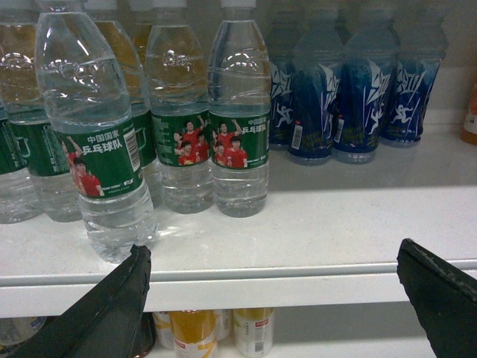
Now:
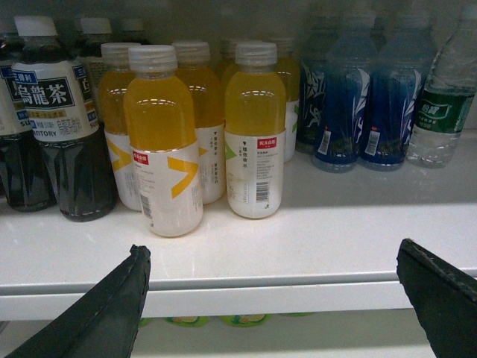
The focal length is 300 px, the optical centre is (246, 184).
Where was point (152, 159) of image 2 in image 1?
[187, 347]
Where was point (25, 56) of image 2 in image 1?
hidden
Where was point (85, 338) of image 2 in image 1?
on the gripper
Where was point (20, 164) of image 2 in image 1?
hidden
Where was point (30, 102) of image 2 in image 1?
hidden
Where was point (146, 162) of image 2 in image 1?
[183, 347]
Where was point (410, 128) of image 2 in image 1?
hidden
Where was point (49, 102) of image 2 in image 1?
hidden
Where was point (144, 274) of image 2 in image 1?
on the gripper
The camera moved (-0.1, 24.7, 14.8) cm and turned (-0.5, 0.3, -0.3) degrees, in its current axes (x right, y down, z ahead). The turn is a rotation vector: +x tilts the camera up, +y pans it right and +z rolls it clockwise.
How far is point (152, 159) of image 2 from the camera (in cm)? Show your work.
In image 1: (187, 347)
Lens distortion: small
Without the rotation = (187, 347) rotated by (0.5, -0.3, 0.3) degrees = (185, 343)
Parallax in y = 343 − 159 = 184 px
Pixels from centre = 343 − 184 = 159 px
Depth = (focal length × move down − pixels from centre × move ahead) ÷ parallax = (300 × 24.7 − 159 × 14.8) ÷ 184 = (7410 − 2353.2) ÷ 184 = 5056.8 ÷ 184 = 27.5 cm
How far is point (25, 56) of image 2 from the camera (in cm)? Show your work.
In image 1: hidden, so can't triangulate
Depth by eye ≈ 26.0 cm
